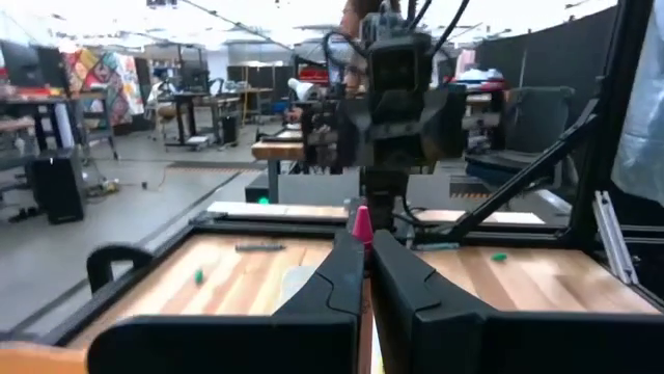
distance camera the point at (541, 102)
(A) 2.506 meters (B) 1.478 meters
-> A
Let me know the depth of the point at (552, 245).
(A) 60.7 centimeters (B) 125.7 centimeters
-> A
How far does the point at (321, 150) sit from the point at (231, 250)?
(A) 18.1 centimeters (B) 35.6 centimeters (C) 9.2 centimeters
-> B
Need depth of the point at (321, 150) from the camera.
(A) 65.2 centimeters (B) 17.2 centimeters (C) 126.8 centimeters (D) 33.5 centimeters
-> D
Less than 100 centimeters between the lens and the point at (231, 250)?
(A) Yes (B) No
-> A
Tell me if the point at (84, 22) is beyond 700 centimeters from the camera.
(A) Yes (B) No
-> B
